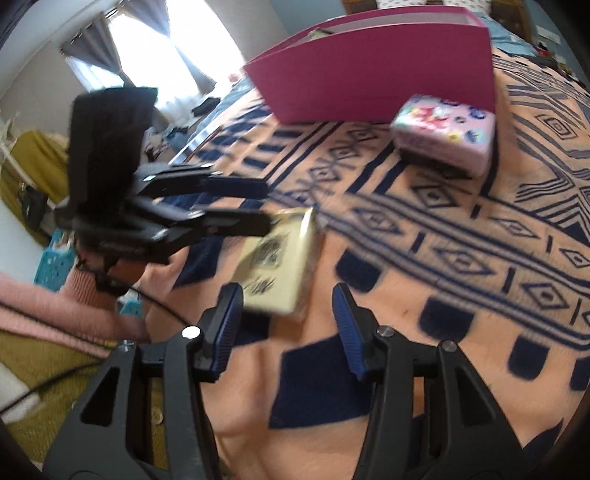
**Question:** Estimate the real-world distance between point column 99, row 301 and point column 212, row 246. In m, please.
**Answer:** About 0.143 m.

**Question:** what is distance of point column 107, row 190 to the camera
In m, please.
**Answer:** About 0.118 m.

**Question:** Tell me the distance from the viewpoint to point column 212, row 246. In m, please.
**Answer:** About 0.221 m.

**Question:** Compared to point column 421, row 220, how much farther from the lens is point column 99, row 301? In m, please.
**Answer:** About 0.031 m.

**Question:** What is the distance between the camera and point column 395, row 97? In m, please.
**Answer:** About 0.173 m.

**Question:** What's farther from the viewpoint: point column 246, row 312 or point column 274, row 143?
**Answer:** Point column 274, row 143.

